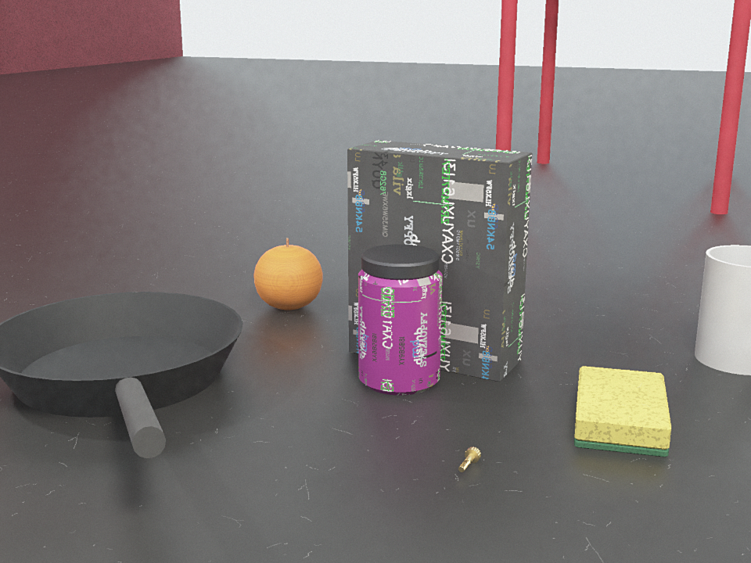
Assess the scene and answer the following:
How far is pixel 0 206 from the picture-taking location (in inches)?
62.50

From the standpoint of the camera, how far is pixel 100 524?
0.630 m

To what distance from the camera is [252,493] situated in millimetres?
669

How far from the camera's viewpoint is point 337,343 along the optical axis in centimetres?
96.0

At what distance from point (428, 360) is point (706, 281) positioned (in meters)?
0.294

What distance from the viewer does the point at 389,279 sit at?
0.803 meters

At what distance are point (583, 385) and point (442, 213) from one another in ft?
0.662

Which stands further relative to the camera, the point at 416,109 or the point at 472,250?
the point at 416,109

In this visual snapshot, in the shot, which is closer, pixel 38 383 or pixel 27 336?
pixel 38 383

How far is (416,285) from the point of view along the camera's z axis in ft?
2.627

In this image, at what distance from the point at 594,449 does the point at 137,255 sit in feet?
2.544

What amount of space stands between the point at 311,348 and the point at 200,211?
678 millimetres

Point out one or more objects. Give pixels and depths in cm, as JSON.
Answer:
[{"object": "jar", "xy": [400, 319], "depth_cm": 80.7}, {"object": "sponge", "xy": [622, 412], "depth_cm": 74.0}]

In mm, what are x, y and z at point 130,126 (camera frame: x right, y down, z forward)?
(-698, -442, 2589)

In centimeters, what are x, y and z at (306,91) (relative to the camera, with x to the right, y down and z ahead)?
(-27.0, -74.1, 355.3)

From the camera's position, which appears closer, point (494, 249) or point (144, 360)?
point (494, 249)

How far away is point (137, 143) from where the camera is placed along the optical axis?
2.283 meters

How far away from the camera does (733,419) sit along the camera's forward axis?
0.788 meters
